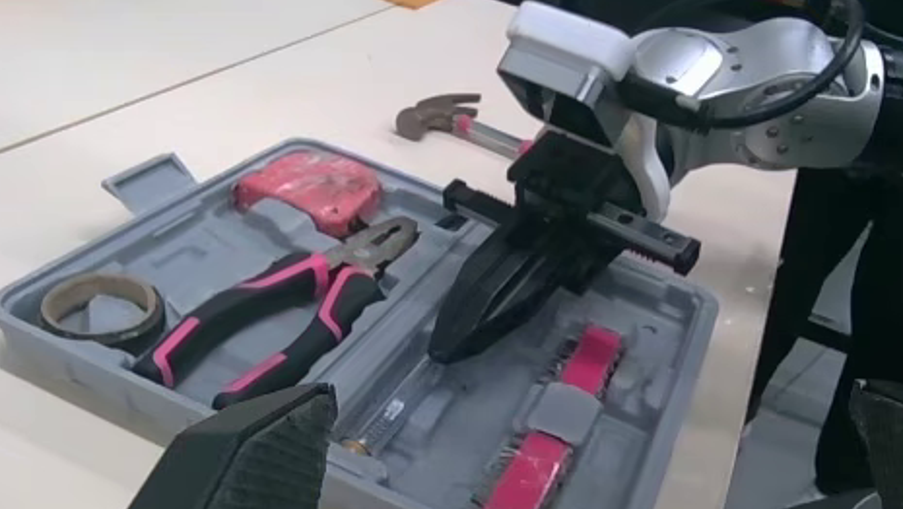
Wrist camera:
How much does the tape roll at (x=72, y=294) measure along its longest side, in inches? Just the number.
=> 1.7
